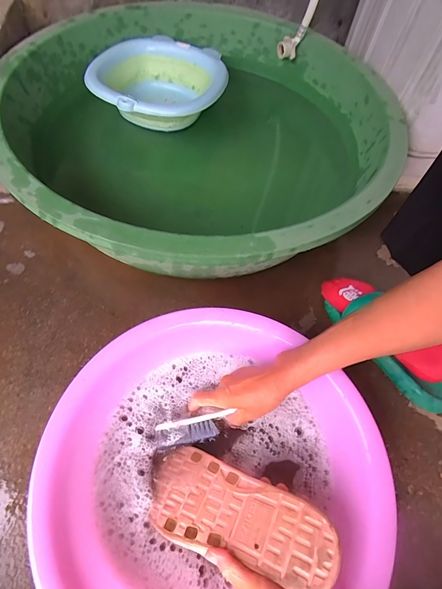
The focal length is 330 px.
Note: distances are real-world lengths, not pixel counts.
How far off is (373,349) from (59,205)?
16.96 inches

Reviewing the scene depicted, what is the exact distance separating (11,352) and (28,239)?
0.240 metres

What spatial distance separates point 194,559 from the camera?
380 millimetres

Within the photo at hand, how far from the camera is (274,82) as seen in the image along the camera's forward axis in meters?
0.874

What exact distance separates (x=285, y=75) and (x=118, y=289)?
684 millimetres

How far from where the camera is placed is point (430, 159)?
2.331ft

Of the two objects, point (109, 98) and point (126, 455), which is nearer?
point (126, 455)

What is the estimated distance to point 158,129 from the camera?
739 millimetres

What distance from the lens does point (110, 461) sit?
1.395ft

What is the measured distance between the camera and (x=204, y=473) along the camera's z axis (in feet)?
1.348

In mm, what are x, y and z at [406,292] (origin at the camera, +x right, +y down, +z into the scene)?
(175, -1, 318)

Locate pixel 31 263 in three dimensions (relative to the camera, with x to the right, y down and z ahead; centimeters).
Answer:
(-36.0, -5.7, 62.4)

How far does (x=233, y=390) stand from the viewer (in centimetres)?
43.1

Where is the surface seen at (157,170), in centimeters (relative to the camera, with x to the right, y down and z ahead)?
(-14.4, -27.8, 75.3)

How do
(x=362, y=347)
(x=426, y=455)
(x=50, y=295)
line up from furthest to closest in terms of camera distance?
1. (x=50, y=295)
2. (x=426, y=455)
3. (x=362, y=347)

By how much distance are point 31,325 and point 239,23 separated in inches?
33.10

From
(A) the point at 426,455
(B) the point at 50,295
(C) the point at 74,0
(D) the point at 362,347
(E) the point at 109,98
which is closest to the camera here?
(D) the point at 362,347

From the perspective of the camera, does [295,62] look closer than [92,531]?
No

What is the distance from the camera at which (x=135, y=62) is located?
79.1 cm

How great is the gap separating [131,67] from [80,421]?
0.802 meters

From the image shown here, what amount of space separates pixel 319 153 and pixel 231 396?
2.181 ft

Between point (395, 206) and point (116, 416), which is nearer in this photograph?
point (116, 416)

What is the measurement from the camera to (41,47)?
678mm
